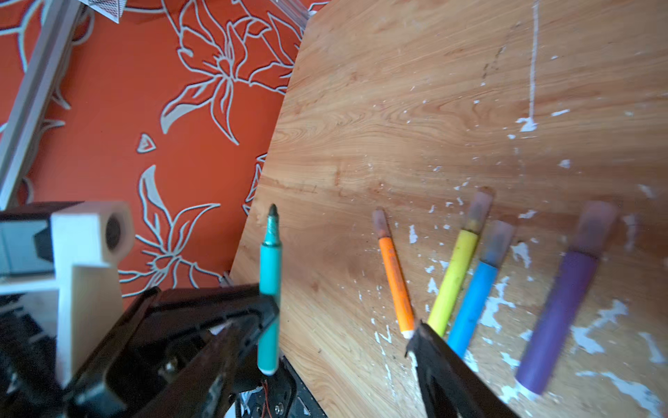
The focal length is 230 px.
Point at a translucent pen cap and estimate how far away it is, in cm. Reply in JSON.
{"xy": [481, 203], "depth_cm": 21.5}
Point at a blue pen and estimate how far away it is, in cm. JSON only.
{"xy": [469, 314], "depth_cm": 19.6}
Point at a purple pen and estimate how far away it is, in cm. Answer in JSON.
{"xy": [578, 264], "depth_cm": 15.6}
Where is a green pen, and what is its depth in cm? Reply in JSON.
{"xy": [272, 247], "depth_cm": 15.4}
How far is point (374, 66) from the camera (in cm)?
39.2
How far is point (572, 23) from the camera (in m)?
0.203
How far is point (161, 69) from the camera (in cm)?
52.3
